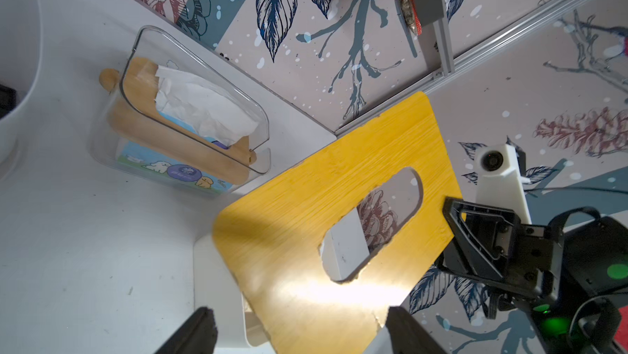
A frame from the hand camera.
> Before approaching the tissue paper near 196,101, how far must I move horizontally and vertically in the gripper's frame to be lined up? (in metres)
left 0.124 meters / up 0.044 meters
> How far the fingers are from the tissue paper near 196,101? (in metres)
around 0.259 meters
